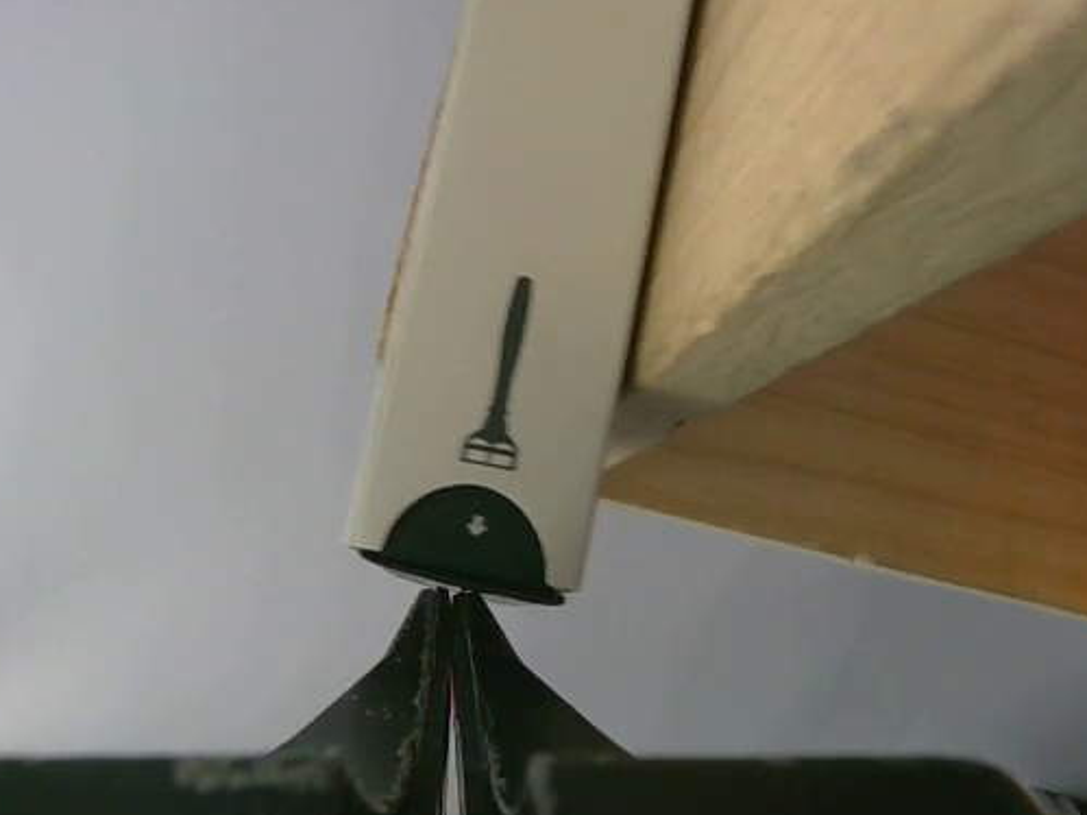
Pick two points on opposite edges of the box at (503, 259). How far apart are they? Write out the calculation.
Physical size: about 3.4 cm
Endpoints: (407, 241), (638, 285)
Apparent size = sqrt((638 - 407)^2 + (285 - 241)^2) = 235 px
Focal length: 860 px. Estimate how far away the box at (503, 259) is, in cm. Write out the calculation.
Distance from the camera = focal length * physical size / apparent size = 860 * 3.4 / 235 = 12.4 cm
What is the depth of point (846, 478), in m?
0.260
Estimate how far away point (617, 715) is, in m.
0.598
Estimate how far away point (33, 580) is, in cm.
59.6
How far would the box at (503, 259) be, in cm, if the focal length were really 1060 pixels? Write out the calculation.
Distance from the camera = focal length * physical size / apparent size = 1060 * 3.4 / 235 = 15.3 cm
